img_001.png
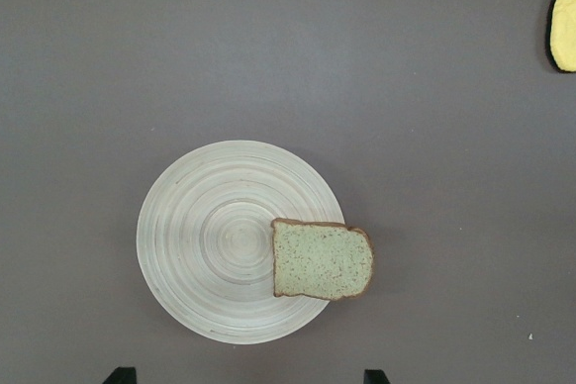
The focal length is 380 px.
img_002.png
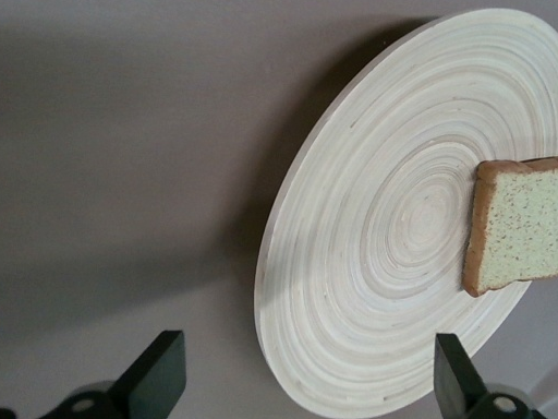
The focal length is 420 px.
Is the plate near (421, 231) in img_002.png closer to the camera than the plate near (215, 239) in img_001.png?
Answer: yes
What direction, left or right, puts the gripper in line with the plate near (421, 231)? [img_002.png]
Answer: right
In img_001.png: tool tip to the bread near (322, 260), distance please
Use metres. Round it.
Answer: 0.38
